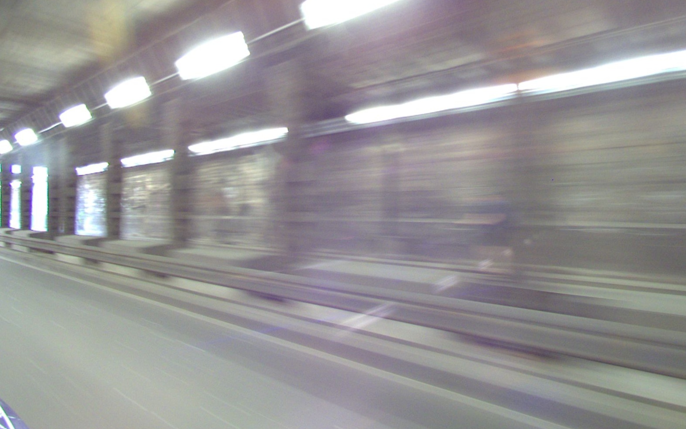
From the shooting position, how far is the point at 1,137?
18101 mm

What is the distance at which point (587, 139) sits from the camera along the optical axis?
30.2 feet

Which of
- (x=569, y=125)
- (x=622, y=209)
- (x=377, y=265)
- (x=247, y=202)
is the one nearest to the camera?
(x=622, y=209)

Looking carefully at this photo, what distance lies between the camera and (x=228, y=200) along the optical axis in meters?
18.3

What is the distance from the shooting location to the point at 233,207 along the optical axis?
18.2 meters

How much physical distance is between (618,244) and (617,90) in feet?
10.00

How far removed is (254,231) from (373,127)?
6.77 metres

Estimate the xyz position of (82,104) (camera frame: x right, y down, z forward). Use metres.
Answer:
(-6.98, -2.88, 11.71)

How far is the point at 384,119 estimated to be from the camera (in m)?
12.5

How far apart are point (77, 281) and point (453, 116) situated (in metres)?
9.71

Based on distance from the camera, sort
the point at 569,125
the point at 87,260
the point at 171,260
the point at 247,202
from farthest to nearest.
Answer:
1. the point at 247,202
2. the point at 87,260
3. the point at 569,125
4. the point at 171,260

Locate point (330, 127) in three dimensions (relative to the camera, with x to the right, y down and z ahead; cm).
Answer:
(-41, -274, 1403)

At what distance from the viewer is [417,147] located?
478 inches

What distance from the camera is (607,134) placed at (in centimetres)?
896

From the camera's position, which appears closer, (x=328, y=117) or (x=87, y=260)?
(x=87, y=260)

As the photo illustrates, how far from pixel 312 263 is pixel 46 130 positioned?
32.0ft

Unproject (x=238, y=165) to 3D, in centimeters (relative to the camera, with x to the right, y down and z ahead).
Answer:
(-431, -195, 1800)

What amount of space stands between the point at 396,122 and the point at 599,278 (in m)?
6.31

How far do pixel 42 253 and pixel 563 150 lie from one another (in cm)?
1552

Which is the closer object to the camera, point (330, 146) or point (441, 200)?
point (441, 200)

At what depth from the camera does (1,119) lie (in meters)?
15.4

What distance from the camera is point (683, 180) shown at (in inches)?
318

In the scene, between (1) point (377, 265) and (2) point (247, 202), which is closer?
(1) point (377, 265)
